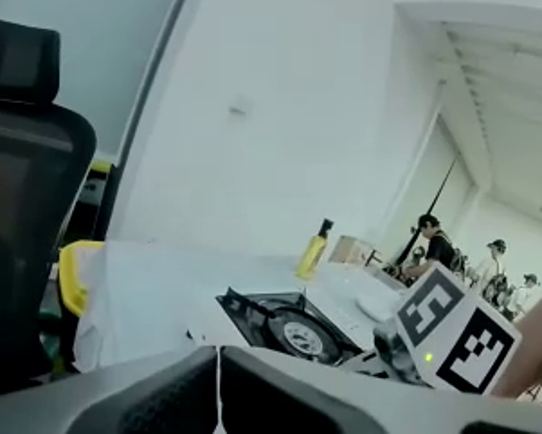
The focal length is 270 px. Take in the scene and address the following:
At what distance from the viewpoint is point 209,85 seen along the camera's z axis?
108.7 cm

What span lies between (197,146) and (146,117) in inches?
10.29

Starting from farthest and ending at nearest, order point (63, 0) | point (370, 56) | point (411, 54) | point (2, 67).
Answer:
point (411, 54), point (370, 56), point (63, 0), point (2, 67)

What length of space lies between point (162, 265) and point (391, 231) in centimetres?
325.7

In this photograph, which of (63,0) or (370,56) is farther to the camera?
(370,56)

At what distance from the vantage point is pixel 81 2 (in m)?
0.855

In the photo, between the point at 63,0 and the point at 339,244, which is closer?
the point at 63,0

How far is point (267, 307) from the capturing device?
44.1 cm

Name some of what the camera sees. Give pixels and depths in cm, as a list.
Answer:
- small yellow bottle (314, 247): 85.2 cm

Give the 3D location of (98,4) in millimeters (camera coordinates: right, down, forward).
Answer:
(-753, -1010, 901)

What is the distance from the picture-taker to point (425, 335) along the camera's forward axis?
0.180 metres

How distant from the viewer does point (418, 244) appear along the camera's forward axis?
4.131m

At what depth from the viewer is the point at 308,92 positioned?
142.7 cm

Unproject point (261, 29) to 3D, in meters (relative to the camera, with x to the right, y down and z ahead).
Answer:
(-0.011, -0.862, 1.116)

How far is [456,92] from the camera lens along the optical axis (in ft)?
8.230

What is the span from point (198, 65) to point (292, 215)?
3.434 ft

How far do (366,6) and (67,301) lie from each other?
2060mm

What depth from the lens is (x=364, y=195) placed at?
2182 millimetres
